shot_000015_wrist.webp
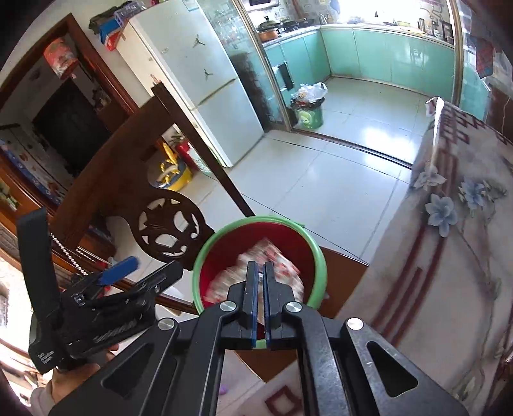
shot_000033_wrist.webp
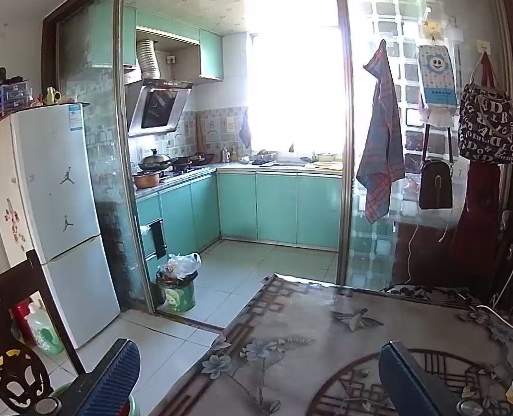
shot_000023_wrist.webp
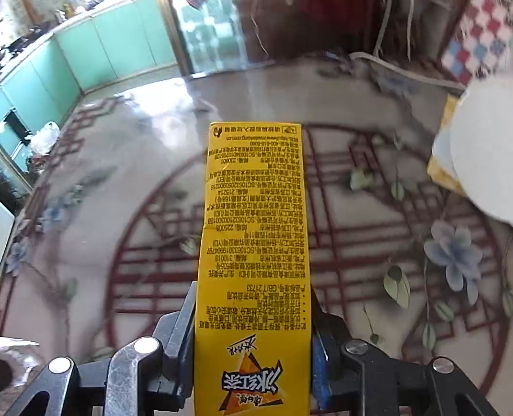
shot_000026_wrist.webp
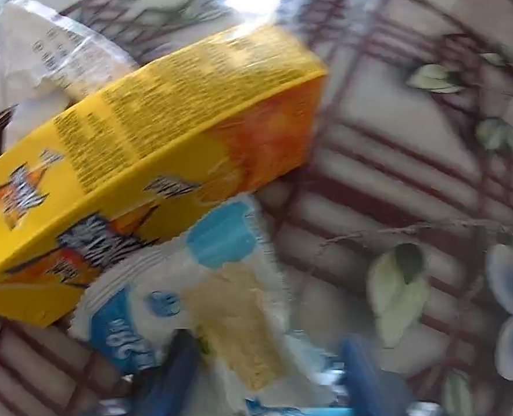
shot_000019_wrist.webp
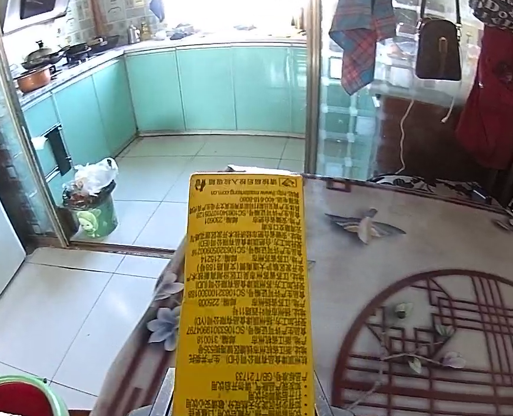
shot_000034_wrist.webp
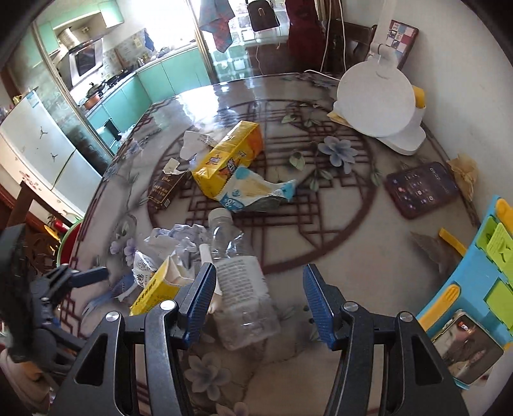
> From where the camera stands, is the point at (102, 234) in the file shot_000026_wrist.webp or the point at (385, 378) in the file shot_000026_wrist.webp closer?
the point at (385, 378) in the file shot_000026_wrist.webp
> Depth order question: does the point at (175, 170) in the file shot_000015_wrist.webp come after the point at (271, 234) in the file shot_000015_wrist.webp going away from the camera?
yep
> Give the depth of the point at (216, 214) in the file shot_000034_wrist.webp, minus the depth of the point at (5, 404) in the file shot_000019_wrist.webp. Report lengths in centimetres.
-16.7 centimeters
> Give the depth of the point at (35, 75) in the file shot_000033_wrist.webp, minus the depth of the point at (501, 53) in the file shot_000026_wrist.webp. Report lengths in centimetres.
145.5 centimeters
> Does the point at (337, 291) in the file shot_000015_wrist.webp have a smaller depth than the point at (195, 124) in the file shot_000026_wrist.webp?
nope
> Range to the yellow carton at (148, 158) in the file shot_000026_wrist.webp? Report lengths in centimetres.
about 9.1 centimeters
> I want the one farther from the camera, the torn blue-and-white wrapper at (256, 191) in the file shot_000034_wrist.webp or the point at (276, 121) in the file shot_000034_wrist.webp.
the point at (276, 121) in the file shot_000034_wrist.webp
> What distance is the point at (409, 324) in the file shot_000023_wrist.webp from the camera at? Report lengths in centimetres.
about 22.4 centimeters
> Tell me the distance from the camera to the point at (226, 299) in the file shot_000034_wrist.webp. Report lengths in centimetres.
about 17.1 centimeters
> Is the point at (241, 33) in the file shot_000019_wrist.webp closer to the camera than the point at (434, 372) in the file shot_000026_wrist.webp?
nope
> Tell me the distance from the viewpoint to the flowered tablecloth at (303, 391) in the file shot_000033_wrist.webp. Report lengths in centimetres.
about 45.7 centimeters
